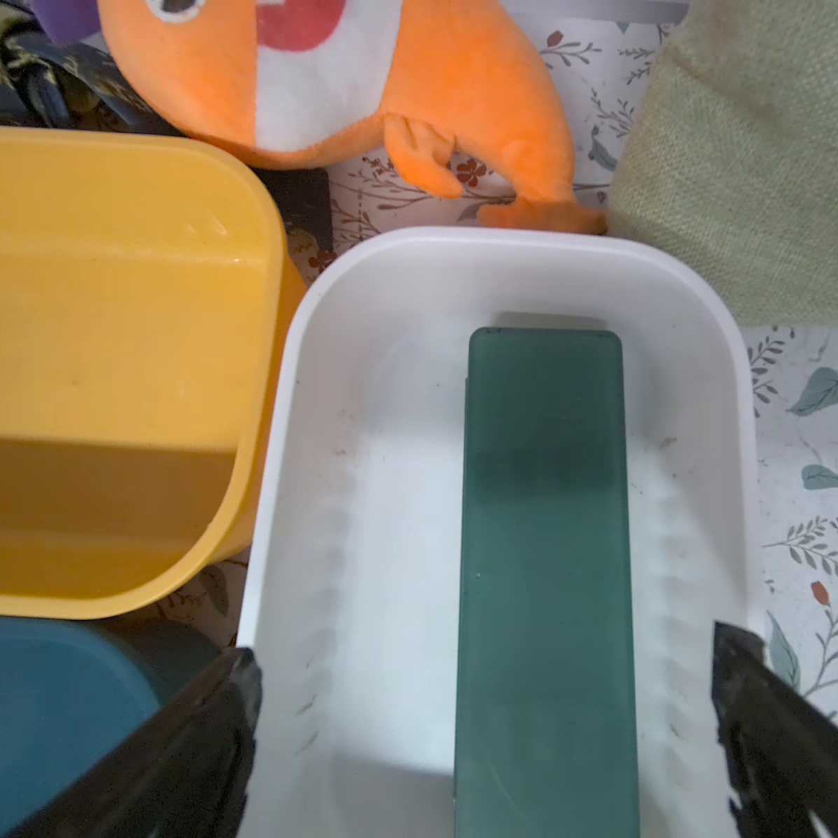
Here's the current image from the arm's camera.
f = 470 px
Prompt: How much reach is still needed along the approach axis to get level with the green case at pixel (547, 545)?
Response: 7.7 cm.

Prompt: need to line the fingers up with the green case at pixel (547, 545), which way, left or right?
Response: Right.

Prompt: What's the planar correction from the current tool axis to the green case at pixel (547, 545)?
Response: Right by 2.2 cm and down by 3.5 cm.

